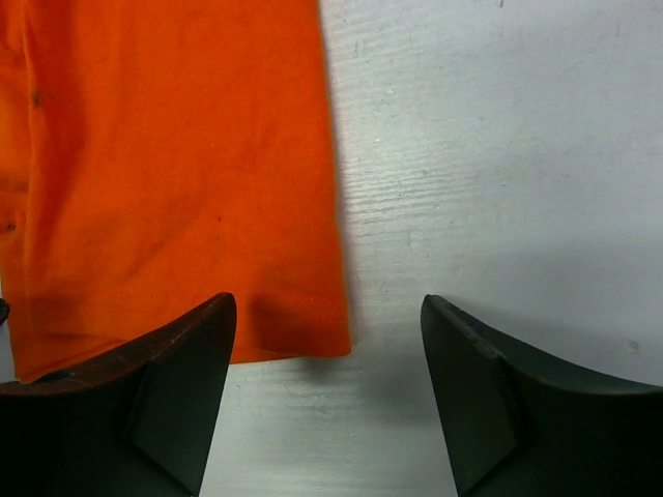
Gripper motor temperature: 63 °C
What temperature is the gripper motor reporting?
The gripper motor is reporting 63 °C.
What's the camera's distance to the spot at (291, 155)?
16.6 cm
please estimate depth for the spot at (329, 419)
16.7 cm
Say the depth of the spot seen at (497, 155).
14.8 cm
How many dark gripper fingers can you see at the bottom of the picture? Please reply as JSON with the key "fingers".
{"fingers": 2}
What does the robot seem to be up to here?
It seems to be handling a piece of orange fabric, perhaps to fold or move it.
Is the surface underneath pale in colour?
Yes, the surface is a pale whitish grey.
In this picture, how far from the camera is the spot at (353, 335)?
16.4 cm
